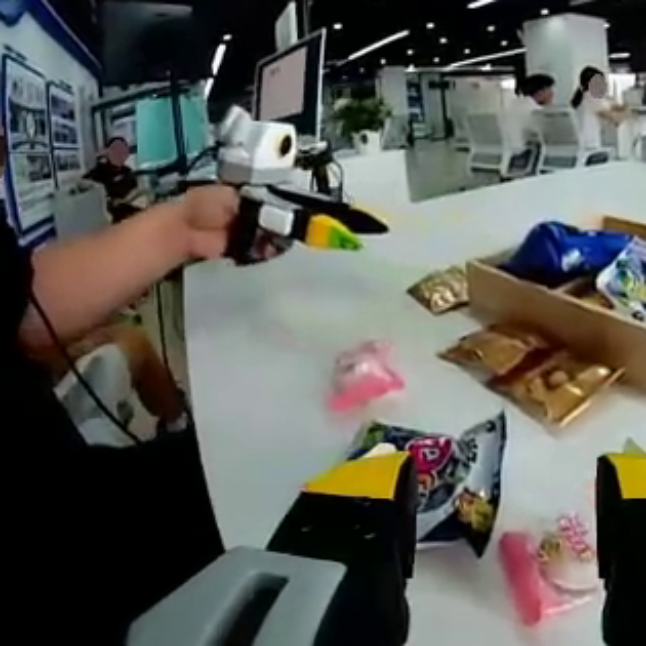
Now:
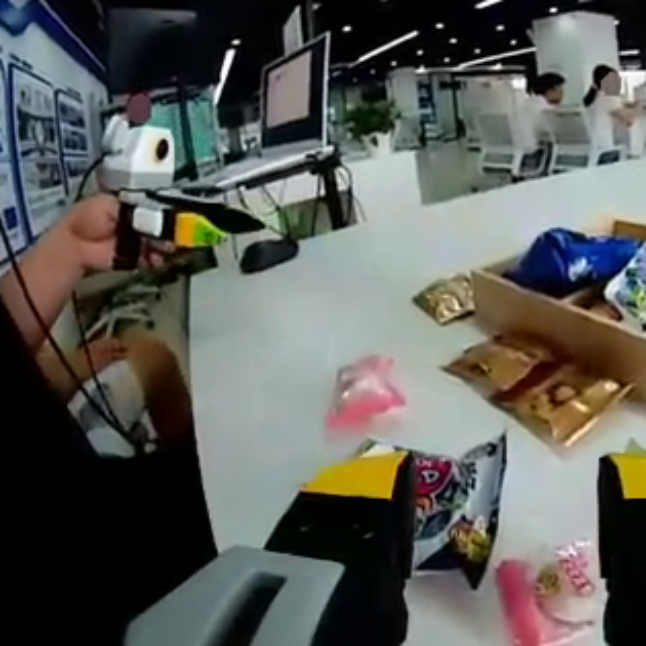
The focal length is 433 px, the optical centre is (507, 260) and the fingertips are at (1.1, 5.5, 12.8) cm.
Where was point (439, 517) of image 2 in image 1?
[442, 491]
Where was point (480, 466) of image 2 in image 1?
[481, 442]
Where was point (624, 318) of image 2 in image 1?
[615, 307]
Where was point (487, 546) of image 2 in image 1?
[489, 516]
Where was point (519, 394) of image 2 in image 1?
[515, 378]
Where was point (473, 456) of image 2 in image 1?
[472, 433]
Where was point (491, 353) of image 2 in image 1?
[486, 341]
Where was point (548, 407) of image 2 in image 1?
[543, 390]
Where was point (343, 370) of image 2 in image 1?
[342, 355]
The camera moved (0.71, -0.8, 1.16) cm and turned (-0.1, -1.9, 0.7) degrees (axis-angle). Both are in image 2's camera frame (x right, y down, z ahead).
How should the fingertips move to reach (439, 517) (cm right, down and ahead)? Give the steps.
Match in image 1: (442, 491)
Lens distortion: too large to triangulate
Estimated depth ≈ 15.5 cm
Right of the camera ≈ -2.8 cm
Down from the camera ≈ 10.7 cm
From the fingertips = (right, down, depth) - fingertips = (-2.8, 10.7, 15.5) - (1.1, 5.5, 12.8) = (-3.9, 5.2, 2.7) cm
Would closing now pinch that exact spot? no
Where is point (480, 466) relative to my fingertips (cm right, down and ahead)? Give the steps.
Match in image 1: (481, 442)
Lens distortion: too large to triangulate
Estimated depth ≈ 18.3 cm
Right of the camera ≈ -1.2 cm
Down from the camera ≈ 9.5 cm
From the fingertips = (right, down, depth) - fingertips = (-1.2, 9.5, 18.3) - (1.1, 5.5, 12.8) = (-2.3, 4.0, 5.5) cm
Would closing now pinch that exact spot? no
